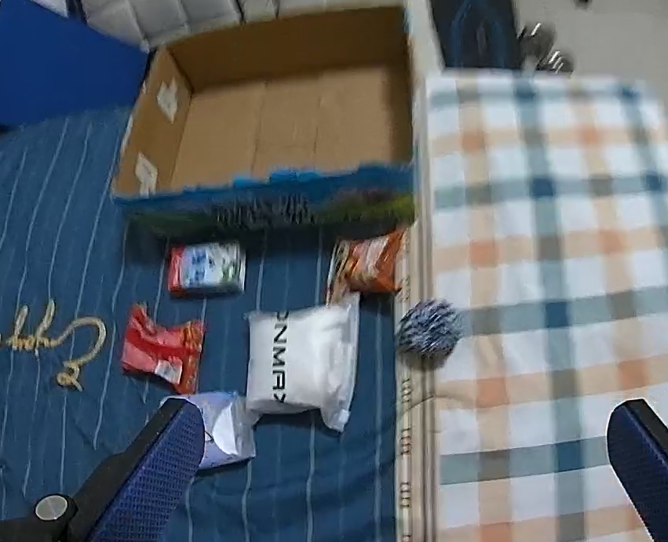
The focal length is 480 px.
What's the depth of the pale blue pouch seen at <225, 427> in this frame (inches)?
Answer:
around 17.9 inches
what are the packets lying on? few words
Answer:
dark blue striped fabric
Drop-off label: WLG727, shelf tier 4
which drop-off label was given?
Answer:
The drop-off label is WLG727.
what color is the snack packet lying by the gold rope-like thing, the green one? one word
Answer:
Red
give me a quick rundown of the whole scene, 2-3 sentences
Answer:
An open, empty cardboard box sits at the back on dark blue striped fabric, with small packets, a white pouch and a gold rope-like item in front of it. A fuzzy blue and white ball rests at the edge of a plaid cloth on the right. Two dark gripper fingers poke in at the bottom.
